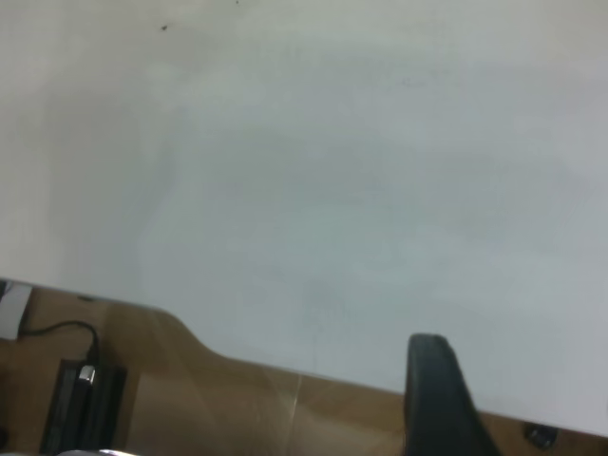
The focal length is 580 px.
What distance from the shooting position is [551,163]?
0.447m

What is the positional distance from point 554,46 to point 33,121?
0.443m

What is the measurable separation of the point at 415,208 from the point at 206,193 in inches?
6.54

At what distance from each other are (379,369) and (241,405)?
39.26 inches

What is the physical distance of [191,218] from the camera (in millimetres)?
460

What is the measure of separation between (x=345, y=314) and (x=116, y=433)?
1109mm

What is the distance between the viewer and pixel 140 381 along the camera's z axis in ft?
4.532

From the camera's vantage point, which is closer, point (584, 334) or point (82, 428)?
point (584, 334)

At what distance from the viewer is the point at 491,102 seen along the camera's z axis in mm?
469

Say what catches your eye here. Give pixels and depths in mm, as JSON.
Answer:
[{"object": "black box", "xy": [85, 399], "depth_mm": 1321}]

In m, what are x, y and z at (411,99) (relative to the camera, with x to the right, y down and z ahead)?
(0.093, -0.110, 0.476)

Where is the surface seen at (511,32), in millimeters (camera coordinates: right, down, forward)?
(178, -167, 487)

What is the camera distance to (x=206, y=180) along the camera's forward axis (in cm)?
47.0

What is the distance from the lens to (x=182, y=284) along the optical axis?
1.452ft

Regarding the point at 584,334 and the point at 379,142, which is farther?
the point at 379,142

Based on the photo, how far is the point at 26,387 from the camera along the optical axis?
4.620ft

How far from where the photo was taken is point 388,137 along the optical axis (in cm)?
46.7

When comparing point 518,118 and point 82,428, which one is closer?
point 518,118
